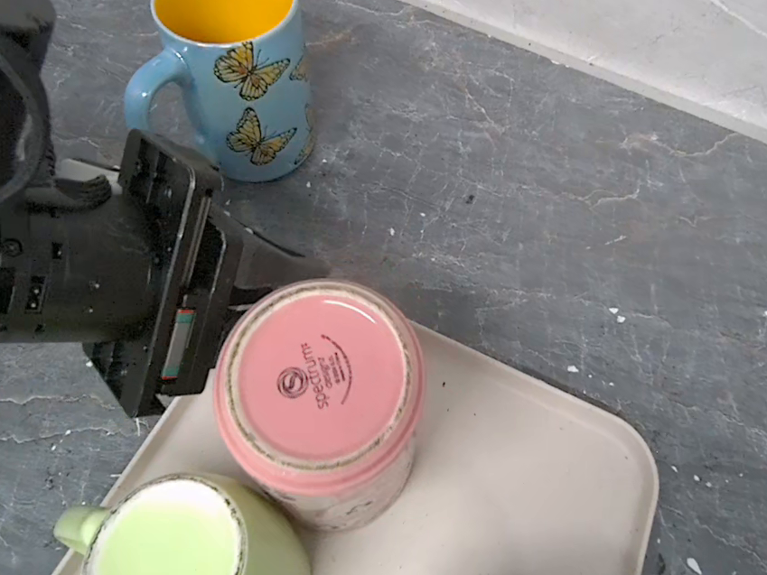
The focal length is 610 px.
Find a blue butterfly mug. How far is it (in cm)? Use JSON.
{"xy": [225, 4], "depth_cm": 39.8}
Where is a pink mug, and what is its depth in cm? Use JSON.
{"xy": [321, 373], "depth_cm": 24.7}
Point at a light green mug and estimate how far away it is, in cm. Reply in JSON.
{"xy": [189, 534], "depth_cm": 22.4}
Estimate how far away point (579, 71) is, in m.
0.532
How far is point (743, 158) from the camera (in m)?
0.500
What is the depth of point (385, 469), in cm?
24.9
